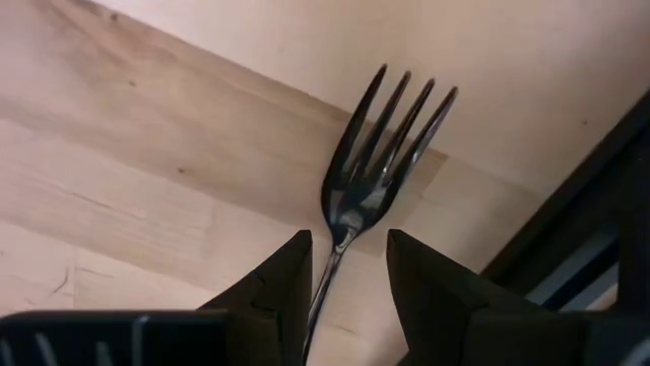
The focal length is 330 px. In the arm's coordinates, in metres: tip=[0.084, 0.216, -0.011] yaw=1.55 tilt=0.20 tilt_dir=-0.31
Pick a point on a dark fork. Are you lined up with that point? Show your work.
Dark fork: at (362, 184)
Going straight down, the gripper lands at: (354, 241)
Error right in the image ≈ 0.002 m
Error up in the image ≈ 0.022 m
Image right, in the arm's axes = (cos(yaw), sin(yaw)) = (cos(1.55), sin(1.55)) = (0.021, 1.000)
Image up, in the arm's axes = (-sin(yaw), cos(yaw)) = (-1.000, 0.021)
Move = error right × image right + error up × image up = 0.002 × (0.021, 1.000) + 0.022 × (-1.000, 0.021) = (-0.022, 0.002) m
Target = tip + move = (0.084, 0.216) + (-0.022, 0.002) = (0.062, 0.218) m
Distance to move = √((-0.022)² + 0.002²) = 0.022 m
Lined up (within 0.02 m)? 0.022 ≥ 0.02, so no
